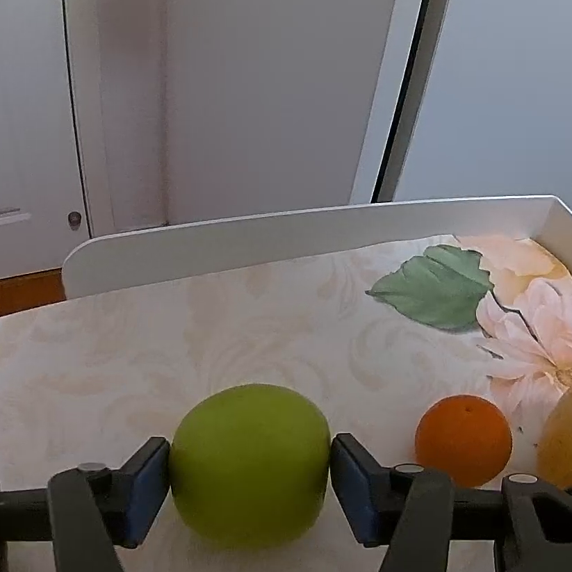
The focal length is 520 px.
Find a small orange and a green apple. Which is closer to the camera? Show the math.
Small orange: pixel (462, 439), depth ≈ 16.8 cm
Green apple: pixel (248, 463), depth ≈ 12.9 cm
Depths: 12.9 < 16.8
Closer to the camera: green apple
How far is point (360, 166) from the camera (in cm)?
31.0
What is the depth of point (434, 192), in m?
0.35
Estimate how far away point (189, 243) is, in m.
0.22
